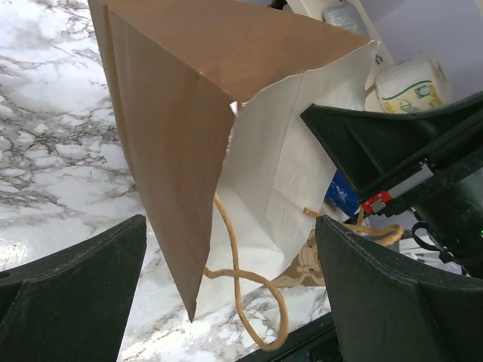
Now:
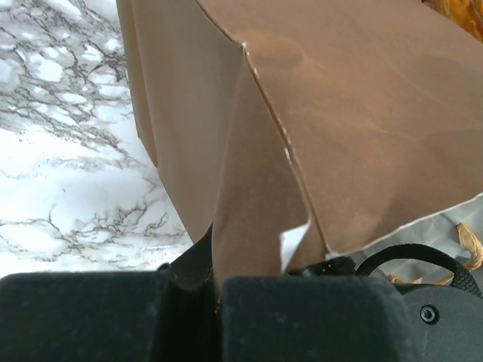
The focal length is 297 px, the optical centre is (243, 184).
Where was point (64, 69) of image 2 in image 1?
[3, 151]
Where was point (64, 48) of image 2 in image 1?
[1, 137]
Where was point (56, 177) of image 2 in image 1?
[7, 235]
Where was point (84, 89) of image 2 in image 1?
[22, 164]
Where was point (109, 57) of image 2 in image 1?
[40, 137]
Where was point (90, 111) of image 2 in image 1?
[29, 179]
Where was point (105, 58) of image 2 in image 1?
[36, 138]
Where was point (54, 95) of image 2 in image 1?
out of view
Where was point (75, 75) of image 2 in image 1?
[13, 155]
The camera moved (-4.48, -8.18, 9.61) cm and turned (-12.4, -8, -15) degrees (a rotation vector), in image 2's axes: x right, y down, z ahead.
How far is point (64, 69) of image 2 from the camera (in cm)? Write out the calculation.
In image 1: (3, 151)
Lens distortion: small
Without the rotation = (3, 151) rotated by (12.4, 8, 15) degrees = (75, 35)
Shift in y = 35 − 69 = -34 px
Pixels from centre = 35 − 184 = -149 px
Depth = (focal length × move down − pixels from centre × move ahead) ÷ shift = (297 × (-8.18) − (-149) × 9.61) ÷ (-34) = (-2429.46 − (-1431.89)) ÷ (-34) = -997.57 ÷ (-34) = 29.3 cm
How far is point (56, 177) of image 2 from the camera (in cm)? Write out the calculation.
In image 1: (7, 235)
Lens distortion: small
Without the rotation = (7, 235) rotated by (12.4, 8, 15) degrees = (70, 117)
Shift in y = 117 − 177 = -60 px
Pixels from centre = 117 − 184 = -67 px
Depth = (focal length × move down − pixels from centre × move ahead) ÷ shift = (297 × (-8.18) − (-67) × 9.61) ÷ (-60) = (-2429.46 − (-643.87)) ÷ (-60) = -1785.59 ÷ (-60) = 29.8 cm
